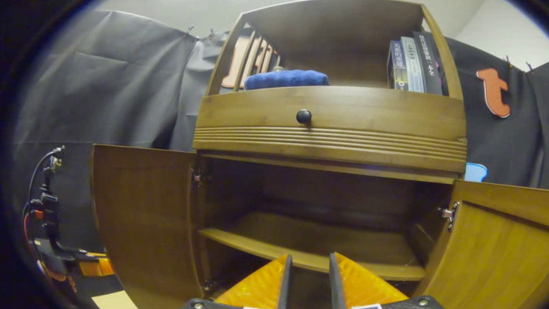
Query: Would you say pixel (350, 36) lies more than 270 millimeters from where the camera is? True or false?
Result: True.
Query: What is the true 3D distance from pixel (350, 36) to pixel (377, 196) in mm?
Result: Straight line: 668 millimeters.
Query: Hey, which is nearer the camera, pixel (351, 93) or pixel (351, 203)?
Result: The nearer one is pixel (351, 93).
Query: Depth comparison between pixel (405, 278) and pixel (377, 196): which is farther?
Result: Farther: pixel (377, 196)
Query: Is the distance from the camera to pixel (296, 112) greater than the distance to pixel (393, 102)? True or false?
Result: True.
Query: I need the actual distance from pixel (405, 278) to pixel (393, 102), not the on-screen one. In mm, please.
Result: About 355 millimeters, straight-line.
